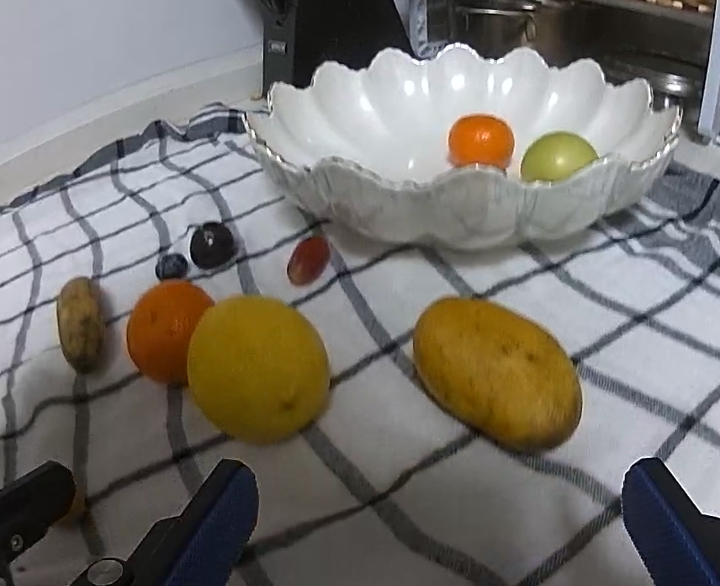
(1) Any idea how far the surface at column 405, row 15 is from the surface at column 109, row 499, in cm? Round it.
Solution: Somewhere around 65 cm.
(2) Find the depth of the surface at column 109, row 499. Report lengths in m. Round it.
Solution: It's about 0.19 m away.
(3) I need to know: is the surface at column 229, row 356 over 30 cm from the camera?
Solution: No.
